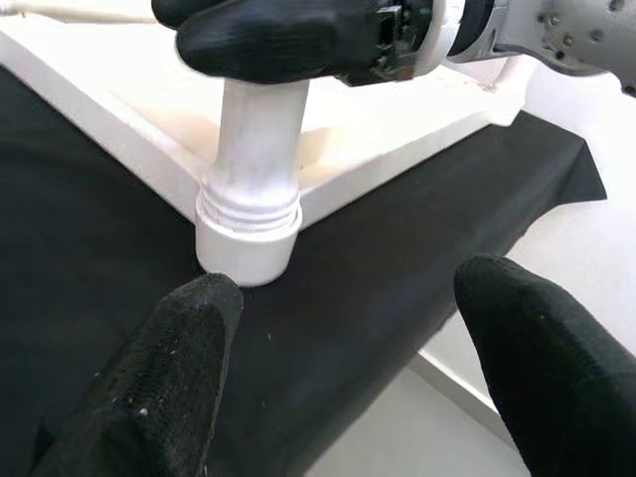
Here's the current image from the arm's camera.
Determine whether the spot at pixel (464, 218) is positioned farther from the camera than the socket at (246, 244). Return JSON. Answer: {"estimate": true}
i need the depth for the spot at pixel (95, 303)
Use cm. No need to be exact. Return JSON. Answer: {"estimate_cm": 20}
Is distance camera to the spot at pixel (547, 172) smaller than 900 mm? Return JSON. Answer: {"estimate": true}
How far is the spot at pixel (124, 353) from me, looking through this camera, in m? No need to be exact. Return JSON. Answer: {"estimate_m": 0.06}
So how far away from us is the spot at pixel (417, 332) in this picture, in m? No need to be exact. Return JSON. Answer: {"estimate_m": 0.26}
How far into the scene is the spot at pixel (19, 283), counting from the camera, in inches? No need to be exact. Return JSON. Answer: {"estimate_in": 8}
